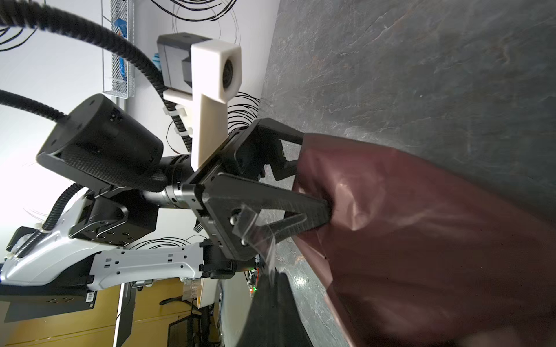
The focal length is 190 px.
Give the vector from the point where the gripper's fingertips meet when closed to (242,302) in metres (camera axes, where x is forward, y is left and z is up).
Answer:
(0.502, 0.092, -0.321)

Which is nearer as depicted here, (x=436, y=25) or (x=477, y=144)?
(x=477, y=144)

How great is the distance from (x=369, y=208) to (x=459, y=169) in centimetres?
13.5

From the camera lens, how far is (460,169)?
6.59 inches

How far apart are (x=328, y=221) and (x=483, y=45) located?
19.3 cm

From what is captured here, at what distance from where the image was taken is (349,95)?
29.1 cm

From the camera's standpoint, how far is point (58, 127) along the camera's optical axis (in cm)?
15.7

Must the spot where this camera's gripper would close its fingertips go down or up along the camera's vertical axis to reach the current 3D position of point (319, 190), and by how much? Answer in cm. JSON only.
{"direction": "up", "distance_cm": 3.9}

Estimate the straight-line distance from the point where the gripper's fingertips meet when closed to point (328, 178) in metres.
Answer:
0.07

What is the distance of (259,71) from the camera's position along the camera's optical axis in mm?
650

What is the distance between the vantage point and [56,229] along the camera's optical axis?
0.22 m

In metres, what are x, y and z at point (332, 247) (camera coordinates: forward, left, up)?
(0.112, -0.035, -0.041)

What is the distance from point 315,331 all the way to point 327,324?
35 mm

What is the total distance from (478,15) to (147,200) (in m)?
0.35

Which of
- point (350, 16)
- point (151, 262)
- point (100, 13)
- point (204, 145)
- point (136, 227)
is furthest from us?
point (100, 13)

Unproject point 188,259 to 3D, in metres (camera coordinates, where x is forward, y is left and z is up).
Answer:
(0.417, 0.179, -0.174)

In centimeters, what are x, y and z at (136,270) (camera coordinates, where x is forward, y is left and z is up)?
(37.1, 25.9, -17.4)

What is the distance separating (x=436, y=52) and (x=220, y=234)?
0.26m

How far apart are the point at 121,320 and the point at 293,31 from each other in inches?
44.26

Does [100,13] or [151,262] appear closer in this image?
[151,262]

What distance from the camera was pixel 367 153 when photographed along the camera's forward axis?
0.346ft

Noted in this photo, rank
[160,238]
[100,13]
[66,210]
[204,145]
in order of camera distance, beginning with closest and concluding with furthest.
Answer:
[204,145] < [66,210] < [100,13] < [160,238]

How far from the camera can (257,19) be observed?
1.968 feet

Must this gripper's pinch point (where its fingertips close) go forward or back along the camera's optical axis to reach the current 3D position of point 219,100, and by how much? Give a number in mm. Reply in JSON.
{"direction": "forward", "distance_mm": 34}

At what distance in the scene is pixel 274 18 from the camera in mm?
611

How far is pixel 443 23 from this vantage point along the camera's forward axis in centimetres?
18.9

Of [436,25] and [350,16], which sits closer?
[436,25]
